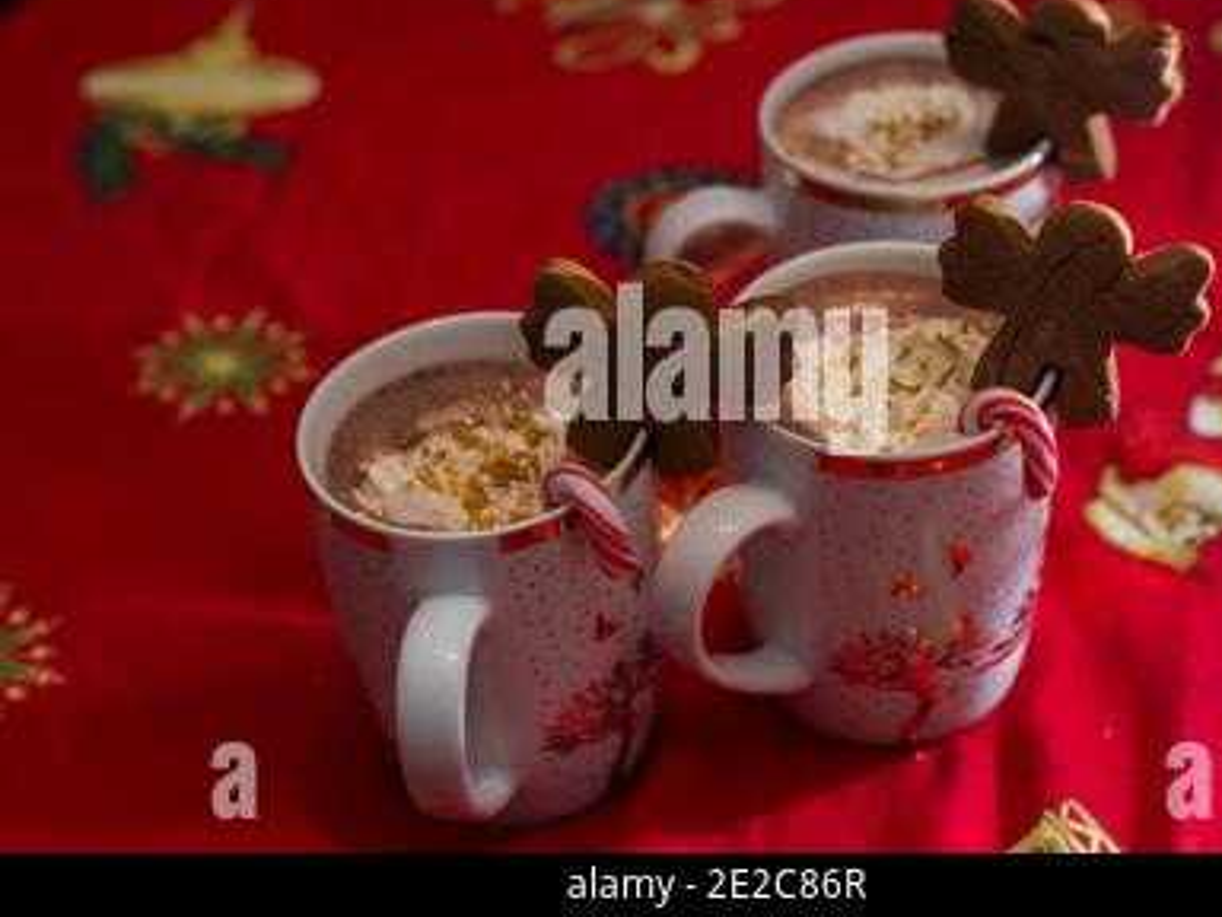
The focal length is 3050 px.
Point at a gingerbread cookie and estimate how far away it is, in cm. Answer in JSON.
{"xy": [657, 294], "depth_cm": 70.1}
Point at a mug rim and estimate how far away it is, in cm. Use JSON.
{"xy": [421, 533], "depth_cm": 69.0}
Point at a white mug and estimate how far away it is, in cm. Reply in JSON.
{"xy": [485, 619], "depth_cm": 69.6}
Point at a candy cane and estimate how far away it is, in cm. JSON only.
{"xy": [593, 517], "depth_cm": 69.2}
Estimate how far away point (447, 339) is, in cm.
76.0
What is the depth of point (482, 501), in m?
0.712
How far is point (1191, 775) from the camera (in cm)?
73.8
